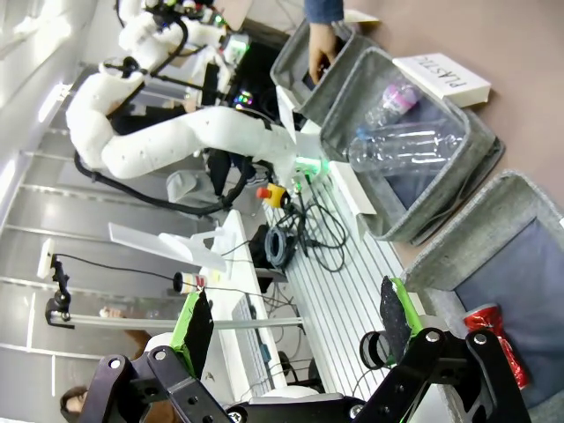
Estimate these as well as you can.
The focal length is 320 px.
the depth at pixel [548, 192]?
Estimated at 31.1 centimeters.

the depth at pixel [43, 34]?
Estimated at 231.1 centimeters.

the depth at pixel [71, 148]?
Estimated at 317.5 centimeters.

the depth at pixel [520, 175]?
Estimated at 27.2 centimeters.

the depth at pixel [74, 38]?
Estimated at 332.8 centimeters.

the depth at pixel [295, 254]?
Estimated at 103.1 centimeters.

